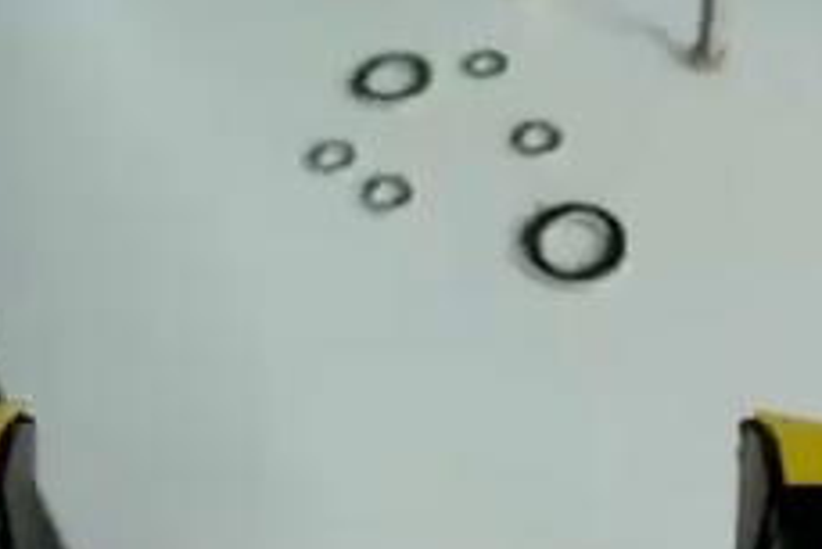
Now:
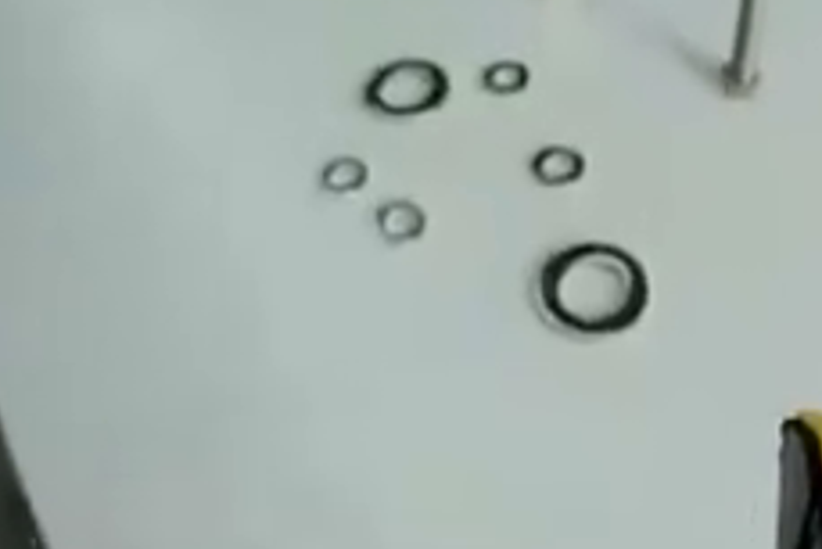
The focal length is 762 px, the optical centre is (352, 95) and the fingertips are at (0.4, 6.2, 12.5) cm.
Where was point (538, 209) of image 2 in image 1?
[518, 176]
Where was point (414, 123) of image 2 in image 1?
[399, 107]
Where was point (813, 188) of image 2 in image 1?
[778, 146]
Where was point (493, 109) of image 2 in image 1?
[474, 92]
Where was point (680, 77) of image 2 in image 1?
[651, 57]
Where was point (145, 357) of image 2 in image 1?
[147, 329]
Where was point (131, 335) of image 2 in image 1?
[133, 310]
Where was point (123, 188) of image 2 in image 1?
[124, 178]
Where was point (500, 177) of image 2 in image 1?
[482, 150]
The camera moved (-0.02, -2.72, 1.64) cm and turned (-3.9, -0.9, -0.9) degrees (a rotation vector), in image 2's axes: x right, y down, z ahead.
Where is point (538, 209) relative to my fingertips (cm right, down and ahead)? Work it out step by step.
Same point in image 1: (518, 176)
Lens distortion: small
Corrected for the turn = (518, 176) rotated by (3.9, 0.9, 0.9) degrees = (529, 127)
Disparity in y = 127 − 209 = -82 px
Pixels from centre = 127 − 95 = 32 px
Depth = (focal length × move down − pixels from centre × move ahead) / disparity = (762 × (-2.72) − 32 × 1.64) / (-82) = (-2072.64 − 52.48) / (-82) = -2125.12 / (-82) = 25.9 cm
Right of the camera ≈ 6.5 cm
Down from the camera ≈ 4.0 cm
Offset = (right, down, depth) − fingertips = (6.5, 4.0, 25.9) − (0.4, 6.2, 12.5) = (6.1, -2.2, 13.4) cm
Between the fingers? no
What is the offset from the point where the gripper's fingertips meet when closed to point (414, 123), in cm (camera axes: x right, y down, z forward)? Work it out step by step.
Same point in image 1: (399, 107)
Lens distortion: small
Corrected for the turn = (399, 107) rotated by (3.9, 0.9, 0.9) degrees = (411, 56)
Disparity in y = 56 − 123 = -67 px
Pixels from centre = 56 − 95 = -39 px
Depth = (focal length × move down − pixels from centre × move ahead) / disparity = (762 × (-2.72) − (-39) × 1.64) / (-67) = (-2072.64 − (-63.96)) / (-67) = -2008.68 / (-67) = 30.0 cm
Right of the camera = (x − centre x) × depth / focal length = (414 − 352) × 30.0 / 762 = 2.4 cm
Down from the camera = (y − centre y) × depth / focal length = (123 − 95) × 30.0 / 762 = 1.1 cm
Offset = (right, down, depth) − fingertips = (2.4, 1.1, 30.0) − (0.4, 6.2, 12.5) = (2.0, -5.1, 17.5) cm
Between the fingers? no
